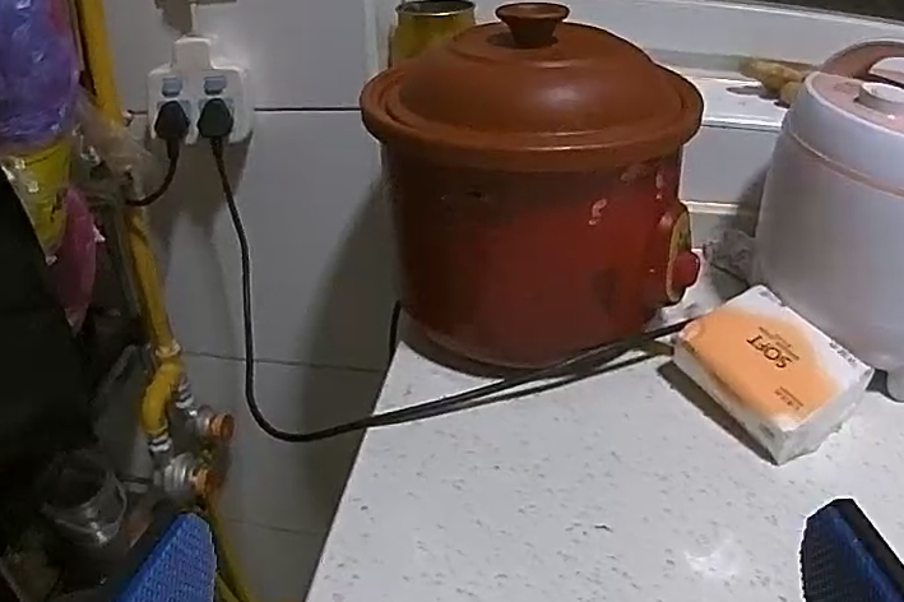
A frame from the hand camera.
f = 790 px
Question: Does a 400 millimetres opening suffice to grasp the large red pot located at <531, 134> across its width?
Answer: yep

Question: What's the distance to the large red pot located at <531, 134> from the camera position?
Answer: 45.0 centimetres

